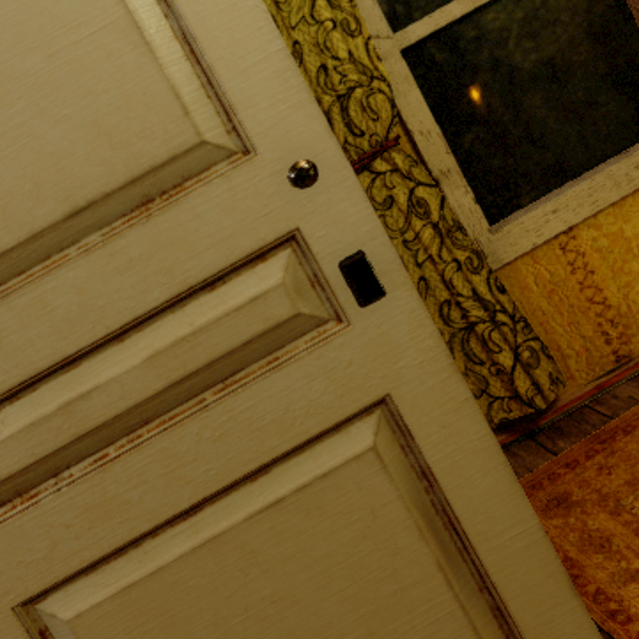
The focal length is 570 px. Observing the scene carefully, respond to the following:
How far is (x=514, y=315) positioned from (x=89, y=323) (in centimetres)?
145

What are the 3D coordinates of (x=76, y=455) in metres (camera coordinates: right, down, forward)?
(-0.47, 0.26, 1.06)

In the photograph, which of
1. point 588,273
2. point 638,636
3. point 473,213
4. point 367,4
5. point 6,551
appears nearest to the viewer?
point 6,551

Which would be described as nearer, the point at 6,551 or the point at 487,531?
the point at 6,551

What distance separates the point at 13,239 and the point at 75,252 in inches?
4.4

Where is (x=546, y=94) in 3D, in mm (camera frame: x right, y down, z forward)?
(799, -819, 2088)

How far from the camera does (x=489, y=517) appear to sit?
123 centimetres

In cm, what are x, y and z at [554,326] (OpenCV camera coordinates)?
(81, 1, 215)

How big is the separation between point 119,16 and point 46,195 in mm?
345

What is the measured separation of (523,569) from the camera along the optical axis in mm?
1259

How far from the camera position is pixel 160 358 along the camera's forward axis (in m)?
1.04

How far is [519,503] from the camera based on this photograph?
1233 mm

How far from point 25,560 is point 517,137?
1.98 metres

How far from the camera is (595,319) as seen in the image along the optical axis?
7.12ft

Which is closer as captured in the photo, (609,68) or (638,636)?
(638,636)

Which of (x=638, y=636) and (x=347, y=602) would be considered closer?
(x=347, y=602)

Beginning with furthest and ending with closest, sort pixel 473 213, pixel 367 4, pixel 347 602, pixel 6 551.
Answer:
pixel 473 213 > pixel 367 4 > pixel 347 602 > pixel 6 551

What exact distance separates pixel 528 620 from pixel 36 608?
0.98m

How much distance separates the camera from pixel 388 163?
1820mm

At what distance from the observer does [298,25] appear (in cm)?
169

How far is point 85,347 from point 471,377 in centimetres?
138

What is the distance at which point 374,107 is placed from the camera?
1762 millimetres

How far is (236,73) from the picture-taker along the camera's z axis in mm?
975
